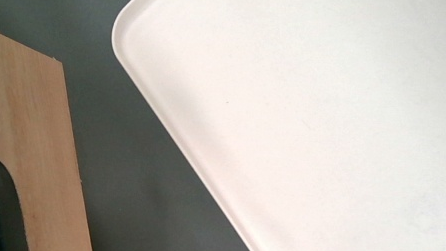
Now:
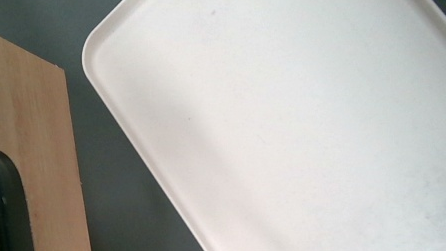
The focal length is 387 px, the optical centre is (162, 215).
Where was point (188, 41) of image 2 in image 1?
[227, 18]
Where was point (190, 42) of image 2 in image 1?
[229, 19]
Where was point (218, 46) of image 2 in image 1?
[260, 23]
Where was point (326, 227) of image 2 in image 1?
[375, 216]
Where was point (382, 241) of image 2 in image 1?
[436, 231]
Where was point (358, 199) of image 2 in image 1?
[411, 187]
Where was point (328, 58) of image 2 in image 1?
[382, 35]
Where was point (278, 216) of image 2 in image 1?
[323, 204]
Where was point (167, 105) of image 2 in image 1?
[203, 87]
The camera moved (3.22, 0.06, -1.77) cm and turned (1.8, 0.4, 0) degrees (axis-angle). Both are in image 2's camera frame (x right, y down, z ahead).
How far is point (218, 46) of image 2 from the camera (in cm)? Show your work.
Match in image 1: (260, 23)
Lens distortion: small
Corrected for the turn = (260, 23) rotated by (-1.8, -0.4, 0) degrees = (256, 38)
Disparity in x = 256 − 218 = 38 px
Pixels from centre = 256 − 162 = 94 px
Depth = (focal length × move right − pixels from centre × move ahead) / disparity = (387 × 3.22 − 94 × (-1.77)) / 38 = (1246.14 − (-166.38)) / 38 = 1412.52 / 38 = 37.2 cm
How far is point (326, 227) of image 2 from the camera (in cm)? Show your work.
Match in image 1: (375, 216)
Lens distortion: small
Corrected for the turn = (375, 216) rotated by (-1.8, -0.4, 0) degrees = (372, 228)
Disparity in x = 372 − 326 = 46 px
Pixels from centre = 372 − 162 = 210 px
Depth = (focal length × move right − pixels from centre × move ahead) / disparity = (387 × 3.22 − 210 × (-1.77)) / 46 = (1246.14 − (-371.7)) / 46 = 1617.84 / 46 = 35.2 cm
